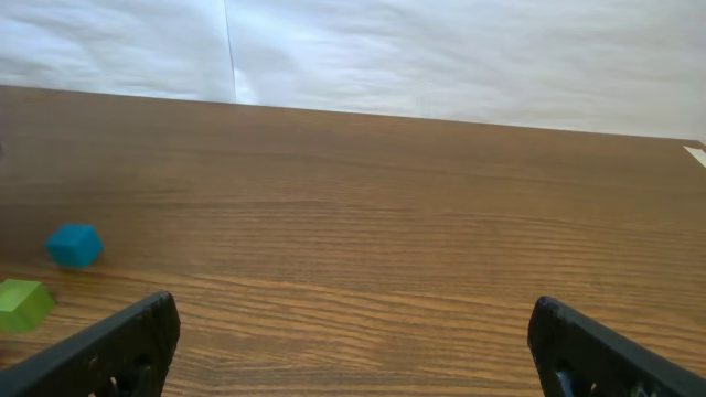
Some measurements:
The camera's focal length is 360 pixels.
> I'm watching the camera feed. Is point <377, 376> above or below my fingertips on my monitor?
below
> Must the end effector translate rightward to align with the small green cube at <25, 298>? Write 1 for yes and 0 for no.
0
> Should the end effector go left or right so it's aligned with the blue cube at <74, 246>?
left
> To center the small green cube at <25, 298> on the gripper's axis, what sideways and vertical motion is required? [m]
0.239 metres to the left, 0.111 metres down
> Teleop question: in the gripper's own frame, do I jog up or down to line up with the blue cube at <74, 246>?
down
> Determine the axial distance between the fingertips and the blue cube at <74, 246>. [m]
0.173 metres
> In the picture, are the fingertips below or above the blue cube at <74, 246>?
below
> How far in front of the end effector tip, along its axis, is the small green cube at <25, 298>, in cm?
11.9 centimetres
